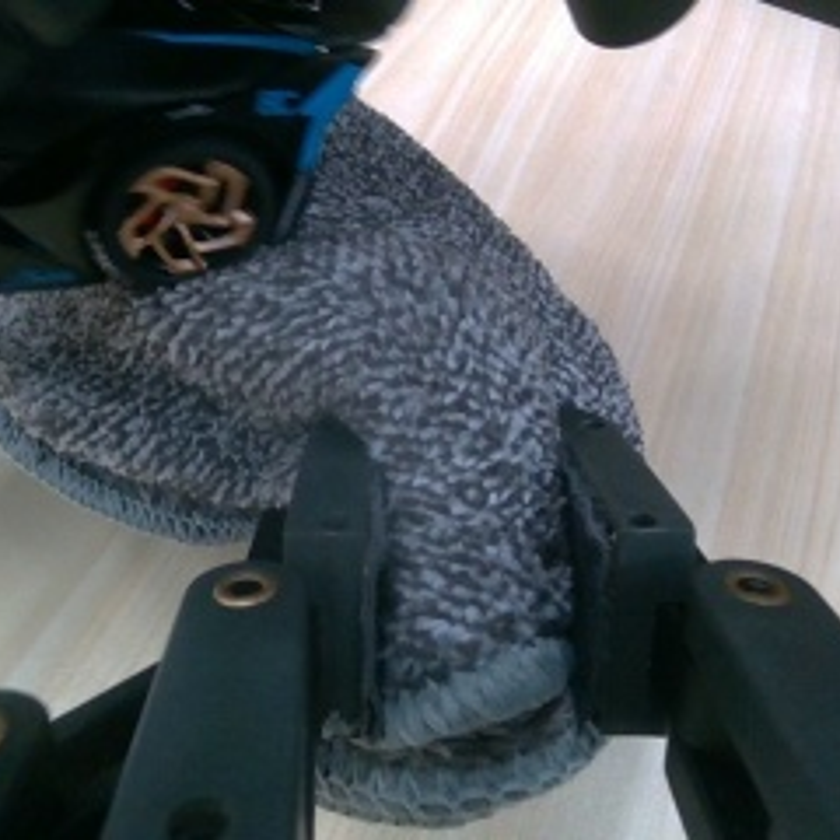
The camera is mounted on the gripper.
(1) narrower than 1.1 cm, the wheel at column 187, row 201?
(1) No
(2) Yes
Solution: 1
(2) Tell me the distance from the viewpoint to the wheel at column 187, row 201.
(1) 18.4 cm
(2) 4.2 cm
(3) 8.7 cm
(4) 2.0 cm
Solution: 3
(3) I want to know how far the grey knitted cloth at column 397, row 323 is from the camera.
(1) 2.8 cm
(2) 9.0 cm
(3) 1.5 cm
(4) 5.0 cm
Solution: 2
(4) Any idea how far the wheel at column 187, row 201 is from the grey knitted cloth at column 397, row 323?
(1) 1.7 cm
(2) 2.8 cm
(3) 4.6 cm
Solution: 2
